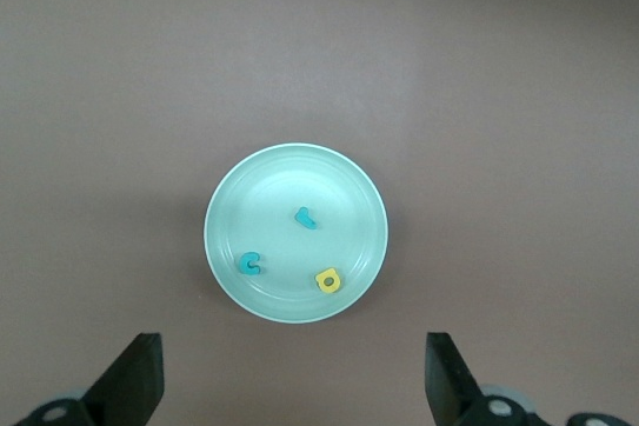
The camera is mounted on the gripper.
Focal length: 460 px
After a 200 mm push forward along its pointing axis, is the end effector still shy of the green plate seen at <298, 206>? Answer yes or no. yes
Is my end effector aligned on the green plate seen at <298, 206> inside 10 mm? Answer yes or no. no
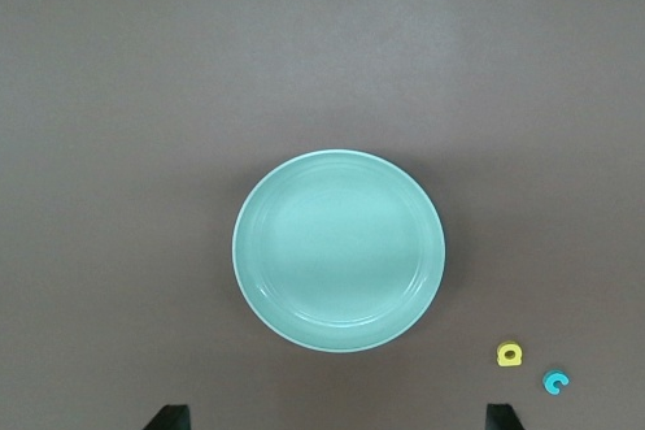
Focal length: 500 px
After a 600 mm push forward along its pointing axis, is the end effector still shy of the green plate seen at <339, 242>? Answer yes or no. no
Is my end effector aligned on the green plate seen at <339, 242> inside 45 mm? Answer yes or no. yes
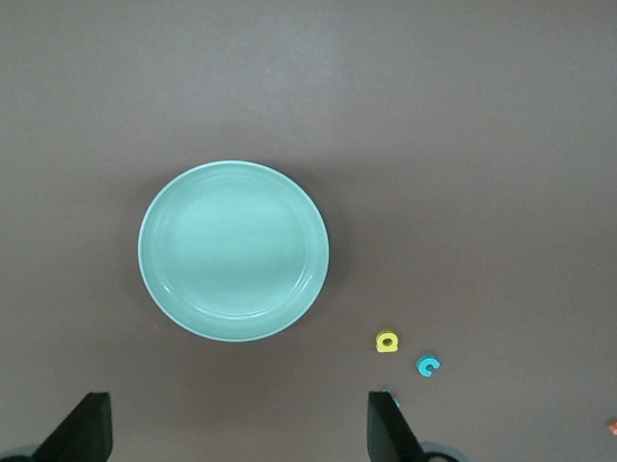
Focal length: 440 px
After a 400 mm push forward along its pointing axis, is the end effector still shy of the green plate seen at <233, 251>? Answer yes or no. no
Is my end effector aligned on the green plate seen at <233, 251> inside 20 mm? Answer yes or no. no
